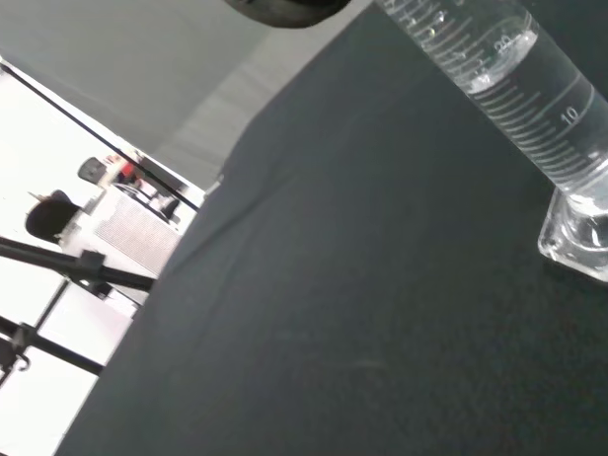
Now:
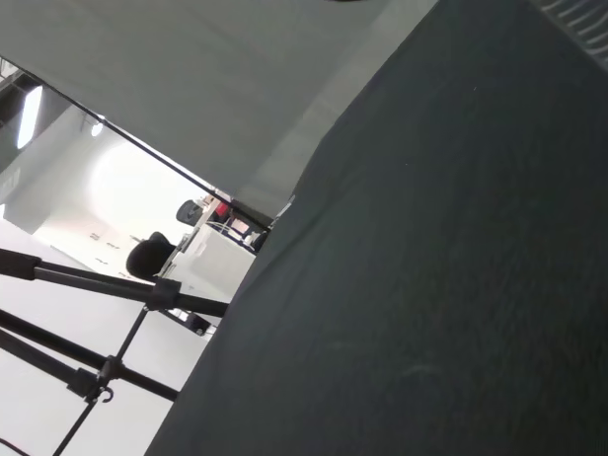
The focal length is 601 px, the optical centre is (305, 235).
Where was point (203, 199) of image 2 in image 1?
[107, 157]
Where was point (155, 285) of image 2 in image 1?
[79, 257]
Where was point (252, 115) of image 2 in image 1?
[177, 87]
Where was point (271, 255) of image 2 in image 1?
[202, 236]
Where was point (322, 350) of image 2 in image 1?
[265, 340]
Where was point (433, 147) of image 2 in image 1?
[369, 161]
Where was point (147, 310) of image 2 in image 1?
[70, 281]
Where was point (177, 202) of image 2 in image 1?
[79, 159]
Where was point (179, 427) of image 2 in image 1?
[108, 400]
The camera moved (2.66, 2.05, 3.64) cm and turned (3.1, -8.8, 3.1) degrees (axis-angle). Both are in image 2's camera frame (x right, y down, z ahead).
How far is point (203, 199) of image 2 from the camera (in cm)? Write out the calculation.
In image 1: (107, 157)
Lens distortion: small
With the camera's turn undone = (107, 157) rotated by (-3.1, 8.8, -3.1) degrees = (203, 200)
Parallax in y = 200 - 199 = 1 px, too small to triangulate
Depth by eye ≈ 700.8 cm
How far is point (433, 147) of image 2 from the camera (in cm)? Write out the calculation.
In image 1: (369, 161)
Lens distortion: small
With the camera's turn undone = (369, 161) rotated by (-3.1, 8.8, -3.1) degrees = (461, 186)
Parallax in y = 186 - 147 = 39 px
Pixels from centre = 186 - 235 = -49 px
Depth = (focal length · move down - pixels from centre · move ahead) / parallax = (601 · 2.05 - (-49) · 3.64) / 39 = (1232.05 - (-178.36)) / 39 = 1410.41 / 39 = 36.2 cm
